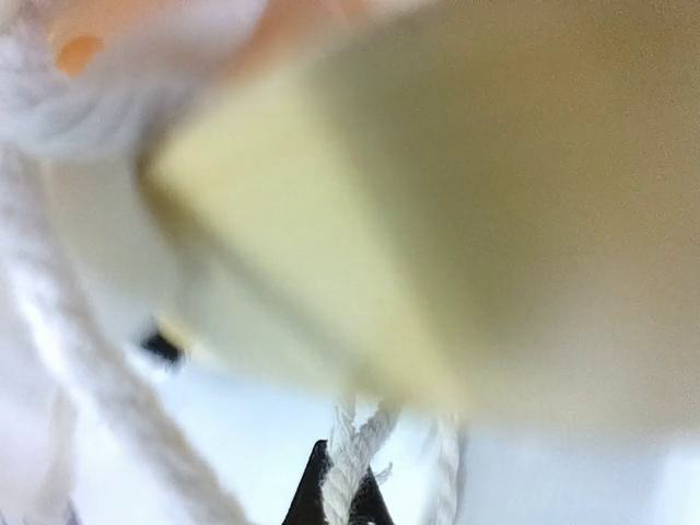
the surface at (x=574, y=504) z distance from camera:
10.2 centimeters.
camera depth of the surface at (x=586, y=503):
10.0 centimeters.
the surface at (x=580, y=508) depth beyond the surface at (x=14, y=213):
3.0 centimeters.
